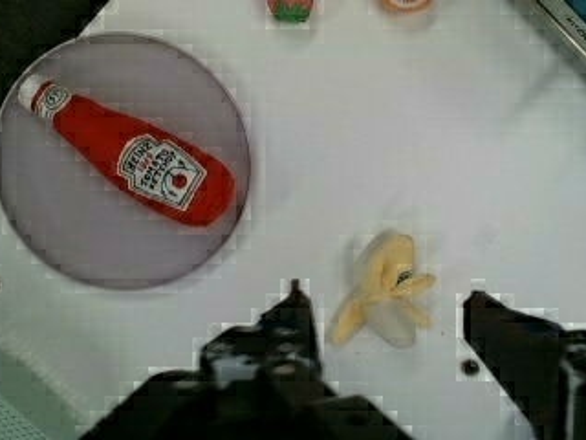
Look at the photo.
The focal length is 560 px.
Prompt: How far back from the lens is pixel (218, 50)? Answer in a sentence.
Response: The camera sees pixel (218, 50) at a depth of 57.3 centimeters.

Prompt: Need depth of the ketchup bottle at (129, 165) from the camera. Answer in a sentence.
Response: The range from the camera to the ketchup bottle at (129, 165) is 49.4 centimeters.

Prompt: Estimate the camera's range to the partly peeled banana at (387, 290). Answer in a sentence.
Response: The partly peeled banana at (387, 290) has a depth from the camera of 55.5 centimeters.

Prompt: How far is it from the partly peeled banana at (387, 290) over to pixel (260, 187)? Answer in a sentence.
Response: Pixel (260, 187) lies at a distance from the partly peeled banana at (387, 290) of about 16.0 centimeters.

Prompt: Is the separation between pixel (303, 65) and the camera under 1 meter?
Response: yes

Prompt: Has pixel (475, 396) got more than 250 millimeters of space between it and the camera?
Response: yes

